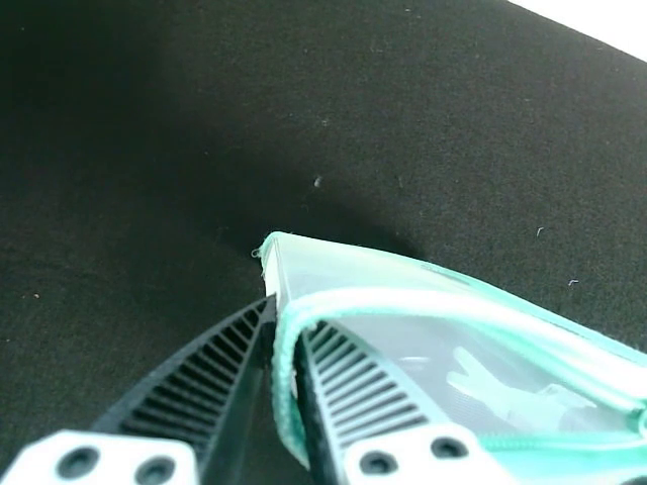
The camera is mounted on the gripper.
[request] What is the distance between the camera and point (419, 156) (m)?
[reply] 0.27 metres
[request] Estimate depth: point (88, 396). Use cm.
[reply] 24 centimetres
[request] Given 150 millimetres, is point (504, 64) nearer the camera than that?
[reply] no
